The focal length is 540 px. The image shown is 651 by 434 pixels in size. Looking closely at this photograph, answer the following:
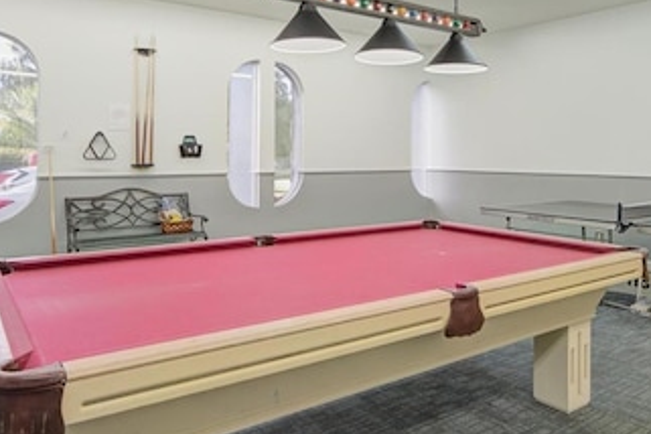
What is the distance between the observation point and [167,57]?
564 centimetres

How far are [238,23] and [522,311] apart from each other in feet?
16.1

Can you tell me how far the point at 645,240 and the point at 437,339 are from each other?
458 centimetres

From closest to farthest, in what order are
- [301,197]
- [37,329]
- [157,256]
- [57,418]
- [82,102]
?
1. [57,418]
2. [37,329]
3. [157,256]
4. [82,102]
5. [301,197]

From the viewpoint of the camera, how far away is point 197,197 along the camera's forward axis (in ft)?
19.7

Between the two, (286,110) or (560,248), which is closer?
(560,248)

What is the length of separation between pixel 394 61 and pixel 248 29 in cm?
348

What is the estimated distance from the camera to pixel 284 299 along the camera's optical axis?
194 cm

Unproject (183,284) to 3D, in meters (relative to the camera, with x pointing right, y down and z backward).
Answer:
(-0.56, 0.25, -2.18)

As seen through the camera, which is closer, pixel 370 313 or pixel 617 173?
pixel 370 313

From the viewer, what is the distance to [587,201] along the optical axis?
238 inches

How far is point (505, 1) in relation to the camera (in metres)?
5.49

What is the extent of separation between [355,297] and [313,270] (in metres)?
0.51

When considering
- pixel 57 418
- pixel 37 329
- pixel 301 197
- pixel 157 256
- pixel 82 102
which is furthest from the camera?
pixel 301 197

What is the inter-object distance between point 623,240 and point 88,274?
5081mm

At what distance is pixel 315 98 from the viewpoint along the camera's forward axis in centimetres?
683

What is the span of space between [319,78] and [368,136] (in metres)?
1.10

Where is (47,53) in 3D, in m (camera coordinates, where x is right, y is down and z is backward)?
(-2.65, -1.57, -5.02)

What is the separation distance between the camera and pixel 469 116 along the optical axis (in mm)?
7419

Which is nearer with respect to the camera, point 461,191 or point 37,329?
point 37,329

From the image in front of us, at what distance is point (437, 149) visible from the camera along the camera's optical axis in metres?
7.96

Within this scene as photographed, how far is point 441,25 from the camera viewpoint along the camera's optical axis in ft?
10.7

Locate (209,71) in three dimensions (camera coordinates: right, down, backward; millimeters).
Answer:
(-1296, -1643, -5924)
